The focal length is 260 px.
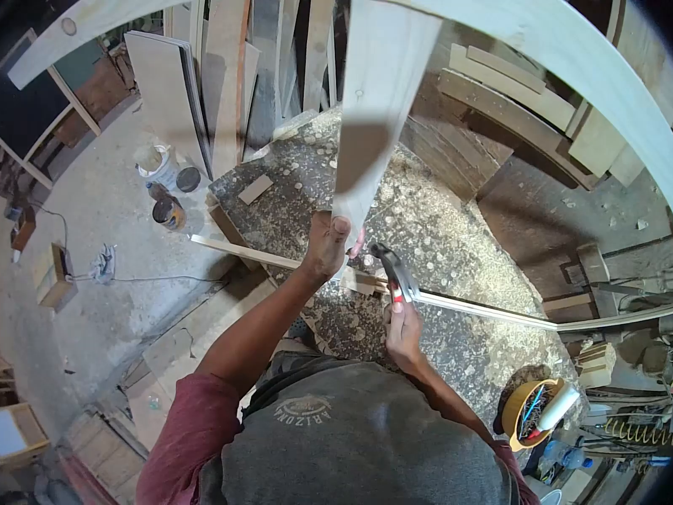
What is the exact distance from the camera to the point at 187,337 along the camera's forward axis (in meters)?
1.23

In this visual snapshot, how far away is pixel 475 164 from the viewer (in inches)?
34.14

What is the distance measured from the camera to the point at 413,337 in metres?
0.40

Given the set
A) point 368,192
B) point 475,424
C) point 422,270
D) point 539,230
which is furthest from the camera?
point 539,230

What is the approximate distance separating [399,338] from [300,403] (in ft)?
0.73

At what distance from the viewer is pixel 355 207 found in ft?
0.80

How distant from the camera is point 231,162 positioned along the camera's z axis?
2.989ft

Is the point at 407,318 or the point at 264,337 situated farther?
the point at 407,318

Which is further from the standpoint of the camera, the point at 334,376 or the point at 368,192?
the point at 334,376

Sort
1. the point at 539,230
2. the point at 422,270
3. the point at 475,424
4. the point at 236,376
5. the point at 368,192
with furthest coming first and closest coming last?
the point at 539,230 > the point at 422,270 > the point at 475,424 > the point at 236,376 > the point at 368,192

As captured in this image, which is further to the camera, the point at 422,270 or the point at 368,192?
the point at 422,270

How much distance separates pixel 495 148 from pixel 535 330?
616 millimetres

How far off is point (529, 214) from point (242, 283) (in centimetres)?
137.7

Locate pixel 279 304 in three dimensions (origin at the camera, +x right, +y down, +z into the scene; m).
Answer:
(-0.074, 0.067, 0.329)

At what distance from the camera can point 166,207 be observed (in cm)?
103.9

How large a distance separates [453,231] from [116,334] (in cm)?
151.8

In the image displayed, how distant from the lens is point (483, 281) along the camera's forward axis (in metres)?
0.67

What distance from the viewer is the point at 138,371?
1.12 m

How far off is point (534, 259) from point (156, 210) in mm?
1707

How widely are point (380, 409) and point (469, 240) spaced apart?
61.6 cm

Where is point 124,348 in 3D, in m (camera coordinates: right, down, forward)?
(-1.014, 0.462, 0.893)

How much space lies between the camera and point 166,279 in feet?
3.47

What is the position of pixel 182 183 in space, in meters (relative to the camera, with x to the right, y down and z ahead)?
(-0.787, -0.362, 1.149)
